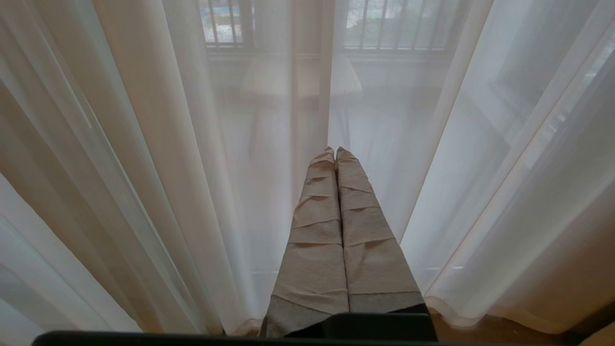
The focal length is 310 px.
How far from the camera would you say the surface at 533,305 is, in inches? Round it. Leave out the unit. Answer: 40
